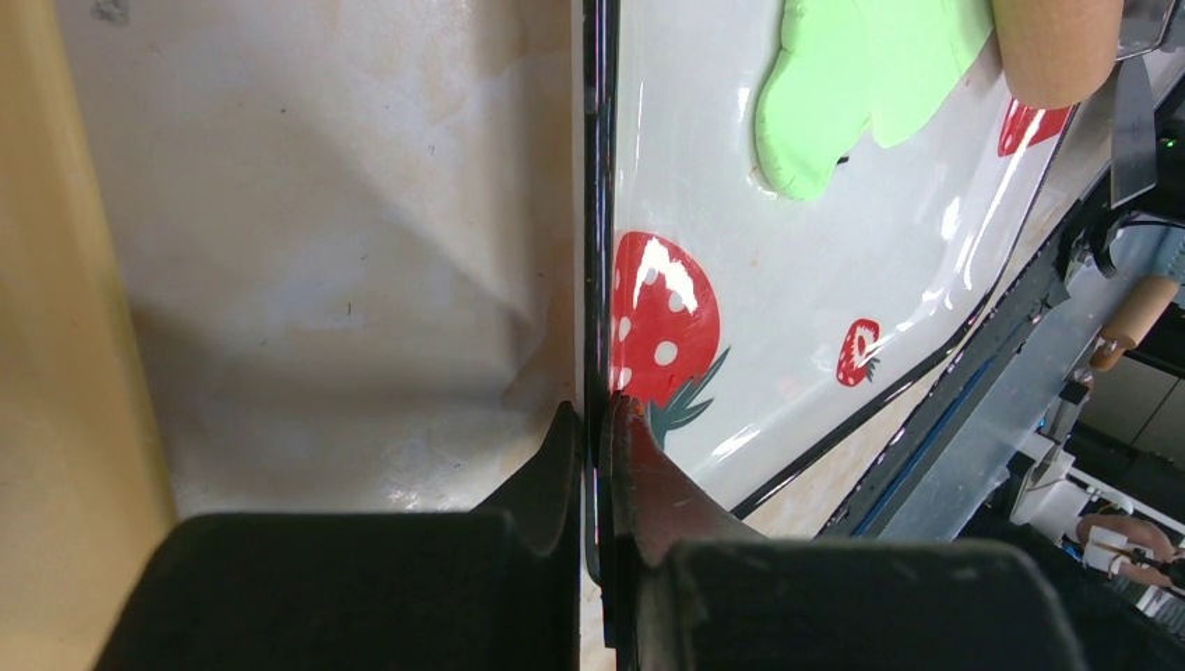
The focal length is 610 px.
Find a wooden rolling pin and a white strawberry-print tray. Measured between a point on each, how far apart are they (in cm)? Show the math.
Wooden rolling pin: at (1059, 34), depth ≈ 18.5 cm
White strawberry-print tray: at (791, 304), depth ≈ 20.3 cm
Difference across the image ≈ 11.4 cm
Depth difference = 20.3 - 18.5 = 1.8 cm
Total distance = √(difference across the image² + depth difference²) = √(11.4² + 1.8²) = 11.5 cm
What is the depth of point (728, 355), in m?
0.19
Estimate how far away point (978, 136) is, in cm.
23.8
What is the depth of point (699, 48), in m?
0.12
